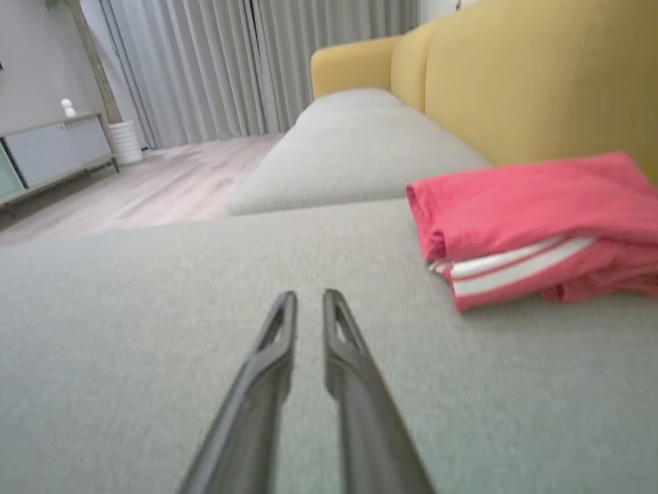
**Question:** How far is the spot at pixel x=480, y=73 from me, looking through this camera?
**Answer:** approx. 841mm

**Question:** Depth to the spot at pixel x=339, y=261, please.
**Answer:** approx. 312mm

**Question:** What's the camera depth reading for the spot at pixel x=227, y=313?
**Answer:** approx. 258mm

